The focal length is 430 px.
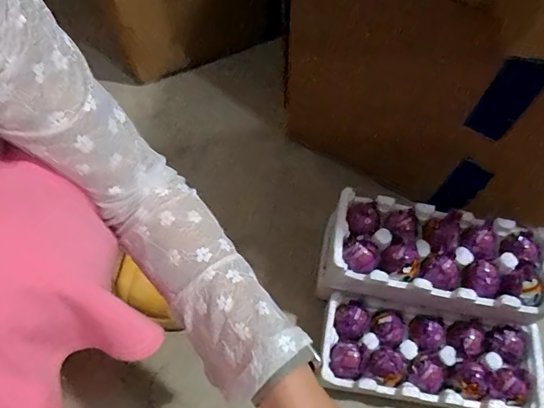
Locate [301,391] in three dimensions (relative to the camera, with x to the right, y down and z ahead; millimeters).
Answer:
(20, 127, 290)

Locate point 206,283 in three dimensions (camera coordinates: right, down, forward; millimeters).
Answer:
(-50, 61, 331)

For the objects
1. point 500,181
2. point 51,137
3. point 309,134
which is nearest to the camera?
point 51,137

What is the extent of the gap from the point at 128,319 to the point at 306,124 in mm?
539

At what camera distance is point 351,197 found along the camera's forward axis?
572 millimetres

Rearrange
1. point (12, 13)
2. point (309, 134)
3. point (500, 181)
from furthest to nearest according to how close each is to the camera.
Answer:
1. point (309, 134)
2. point (500, 181)
3. point (12, 13)

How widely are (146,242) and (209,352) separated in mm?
102

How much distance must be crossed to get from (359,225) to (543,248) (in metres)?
0.24

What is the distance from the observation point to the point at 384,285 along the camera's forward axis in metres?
0.53

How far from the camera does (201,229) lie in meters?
0.35

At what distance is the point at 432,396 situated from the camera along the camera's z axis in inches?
21.25

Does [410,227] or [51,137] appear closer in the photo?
[51,137]

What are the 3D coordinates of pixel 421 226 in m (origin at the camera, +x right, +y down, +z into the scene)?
(0.207, 0.031, 0.578)

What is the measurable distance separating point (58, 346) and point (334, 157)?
1.854 ft

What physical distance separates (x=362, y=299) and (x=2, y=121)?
46.7 centimetres

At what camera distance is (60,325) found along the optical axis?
29.6 cm

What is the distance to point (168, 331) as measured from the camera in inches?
24.66

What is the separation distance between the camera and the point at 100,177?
1.042 feet

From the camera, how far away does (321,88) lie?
721 millimetres

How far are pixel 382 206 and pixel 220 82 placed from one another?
44.8 cm

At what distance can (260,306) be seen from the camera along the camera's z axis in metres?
0.32

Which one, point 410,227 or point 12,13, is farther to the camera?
point 410,227

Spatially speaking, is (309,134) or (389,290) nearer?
(389,290)
